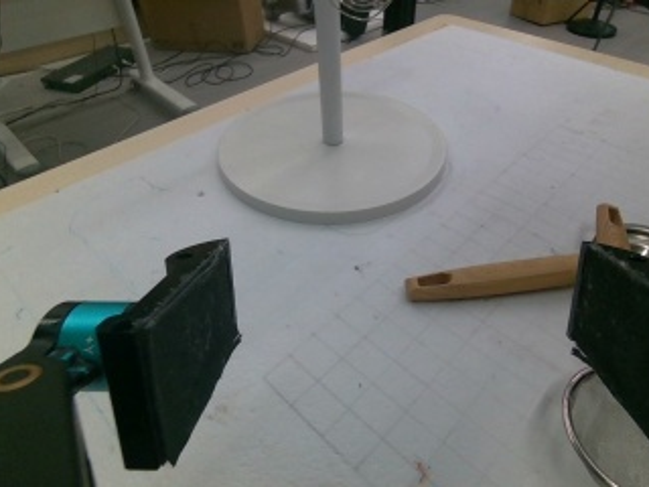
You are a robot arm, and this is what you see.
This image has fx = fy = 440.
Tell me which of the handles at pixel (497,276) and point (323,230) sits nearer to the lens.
Of the handles at pixel (497,276) and point (323,230), nearest the camera position is the handles at pixel (497,276).
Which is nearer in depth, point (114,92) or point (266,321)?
Point (114,92) and point (266,321) differ in depth, and the closer of them is point (266,321).
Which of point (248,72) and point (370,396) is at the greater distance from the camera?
Checking point (248,72) against point (370,396), the farther from the camera turns out to be point (248,72).
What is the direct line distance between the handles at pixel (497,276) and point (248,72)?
Measured point to point, the handles at pixel (497,276) and point (248,72) are 201.4 centimetres apart.
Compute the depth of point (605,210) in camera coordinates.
From where the picture was taken, point (605,210) is about 29.8 centimetres away.
